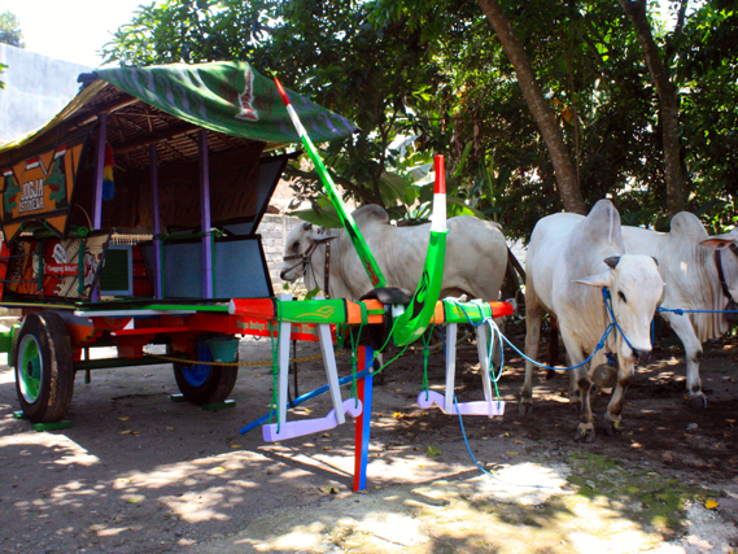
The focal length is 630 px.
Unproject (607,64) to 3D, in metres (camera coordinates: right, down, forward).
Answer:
(3.23, -2.88, 8.46)

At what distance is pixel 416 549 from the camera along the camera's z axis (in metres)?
2.71

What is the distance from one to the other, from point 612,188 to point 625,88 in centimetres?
136

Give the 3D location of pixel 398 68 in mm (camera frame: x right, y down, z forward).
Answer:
(368, -2560, 7739)

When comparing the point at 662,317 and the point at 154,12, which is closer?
the point at 662,317

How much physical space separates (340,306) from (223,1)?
560cm

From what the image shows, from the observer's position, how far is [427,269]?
306 cm

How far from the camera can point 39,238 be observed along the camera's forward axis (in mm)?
5392

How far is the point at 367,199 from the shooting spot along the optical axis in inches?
336

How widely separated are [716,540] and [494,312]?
5.43ft

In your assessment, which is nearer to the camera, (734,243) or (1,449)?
(1,449)

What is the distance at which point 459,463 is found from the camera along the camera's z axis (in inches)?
154

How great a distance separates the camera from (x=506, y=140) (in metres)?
9.24

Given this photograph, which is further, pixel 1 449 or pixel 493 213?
pixel 493 213

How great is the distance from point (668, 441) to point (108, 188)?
4660mm

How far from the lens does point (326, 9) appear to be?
25.1 feet

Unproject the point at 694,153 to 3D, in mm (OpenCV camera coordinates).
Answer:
(4147, -1569, 7934)

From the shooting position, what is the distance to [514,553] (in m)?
2.67

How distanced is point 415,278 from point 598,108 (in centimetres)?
439

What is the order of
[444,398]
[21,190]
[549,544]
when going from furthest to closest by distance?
[21,190] → [444,398] → [549,544]

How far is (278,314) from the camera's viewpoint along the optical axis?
308 centimetres

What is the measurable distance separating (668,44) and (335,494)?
6751 millimetres

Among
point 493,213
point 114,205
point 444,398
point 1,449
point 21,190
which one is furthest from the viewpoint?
point 493,213
